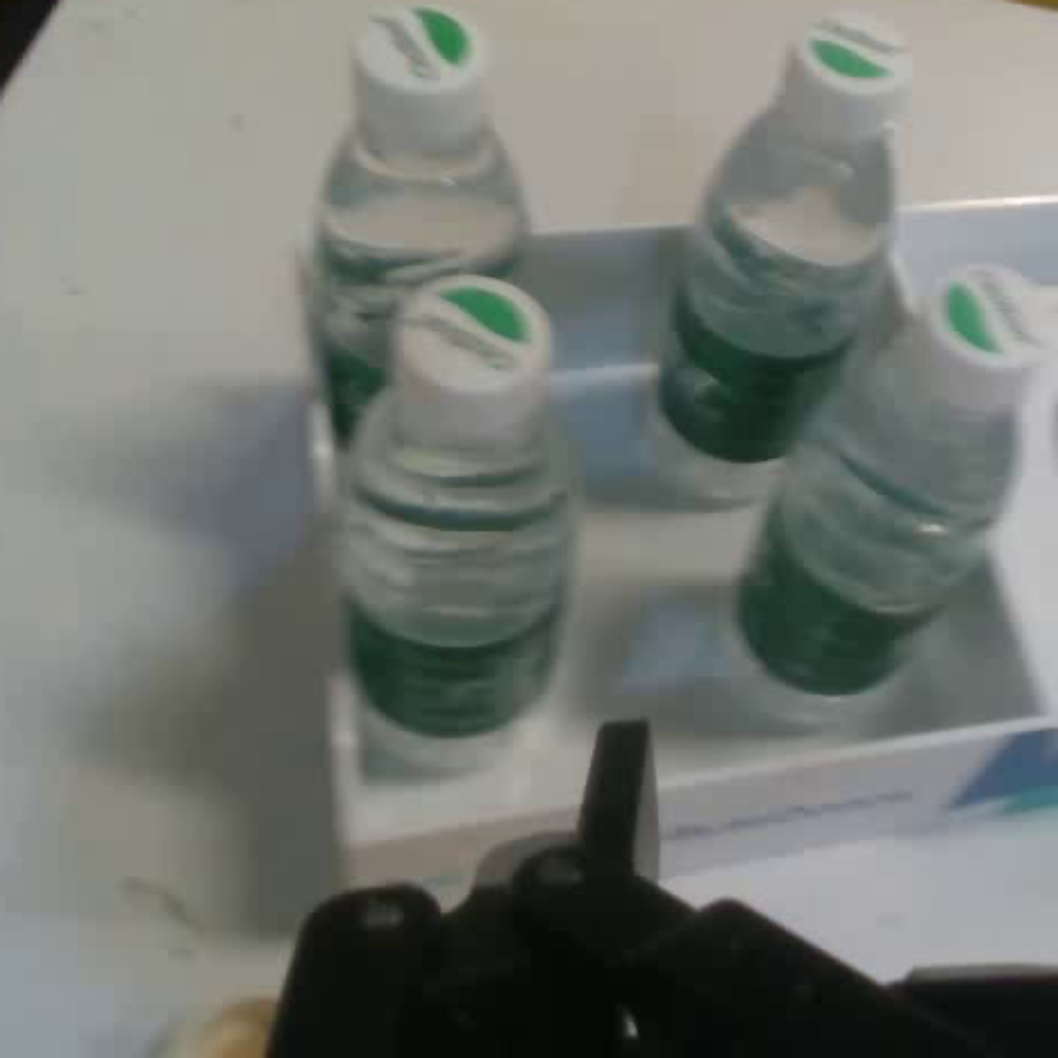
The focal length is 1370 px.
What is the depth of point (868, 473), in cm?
34.5
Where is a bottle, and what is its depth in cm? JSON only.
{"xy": [418, 205], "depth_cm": 35.1}
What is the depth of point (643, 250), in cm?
46.8
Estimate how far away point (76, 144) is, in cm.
53.8
